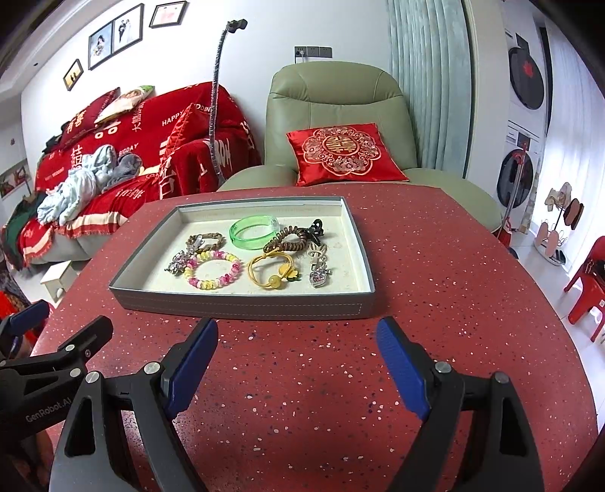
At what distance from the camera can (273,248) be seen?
0.28 m

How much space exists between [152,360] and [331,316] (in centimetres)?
18.0

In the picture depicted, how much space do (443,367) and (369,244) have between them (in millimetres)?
255

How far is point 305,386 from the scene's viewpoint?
0.533 feet

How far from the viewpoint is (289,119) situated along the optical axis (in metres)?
0.99

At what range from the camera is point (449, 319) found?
0.652ft

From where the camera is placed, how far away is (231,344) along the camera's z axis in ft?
0.64

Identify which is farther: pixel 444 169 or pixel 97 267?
pixel 444 169

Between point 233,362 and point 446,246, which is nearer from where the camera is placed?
point 233,362

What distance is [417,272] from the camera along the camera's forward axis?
260mm

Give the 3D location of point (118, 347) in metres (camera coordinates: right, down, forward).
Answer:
(-0.193, 0.096, 0.184)

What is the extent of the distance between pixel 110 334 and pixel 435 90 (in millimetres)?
1342

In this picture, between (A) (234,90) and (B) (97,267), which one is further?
(A) (234,90)

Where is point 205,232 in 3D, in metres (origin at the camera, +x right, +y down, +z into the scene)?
(-0.147, -0.042, 0.355)

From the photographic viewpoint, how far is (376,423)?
13.2cm

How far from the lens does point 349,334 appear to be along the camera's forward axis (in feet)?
0.66

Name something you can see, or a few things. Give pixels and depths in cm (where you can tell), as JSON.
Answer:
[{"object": "green armchair", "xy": [337, 114], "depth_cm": 97.2}, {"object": "braided brown band", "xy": [206, 240]}, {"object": "grey tray", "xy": [242, 309], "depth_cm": 20.6}, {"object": "pink-yellow bead bracelet", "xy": [214, 271]}, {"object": "green bangle", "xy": [253, 231]}, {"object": "yellow hair tie", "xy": [272, 269]}]

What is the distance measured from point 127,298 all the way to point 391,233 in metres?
0.37
